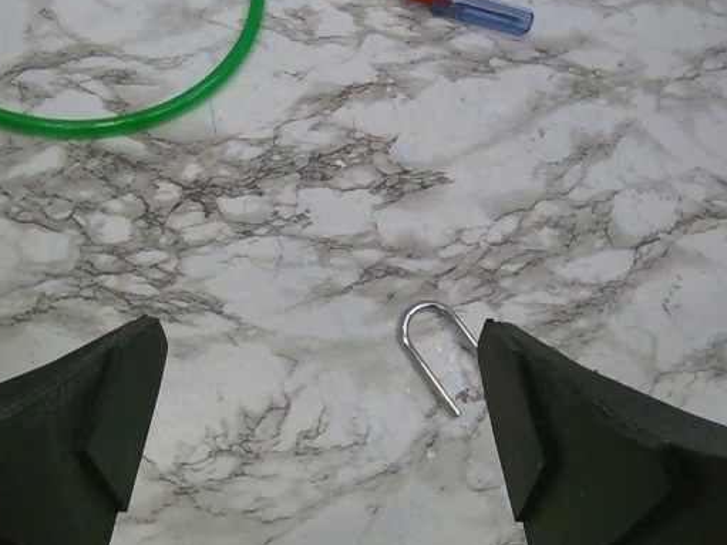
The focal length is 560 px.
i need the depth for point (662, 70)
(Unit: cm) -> Around 55.0 cm.
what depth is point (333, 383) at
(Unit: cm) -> Maybe 37.6 cm.
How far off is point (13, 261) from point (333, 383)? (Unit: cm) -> It's about 22.6 cm.
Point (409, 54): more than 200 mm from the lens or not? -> Yes.
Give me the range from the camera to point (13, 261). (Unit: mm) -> I'd say 356 mm.
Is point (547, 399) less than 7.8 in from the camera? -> Yes.
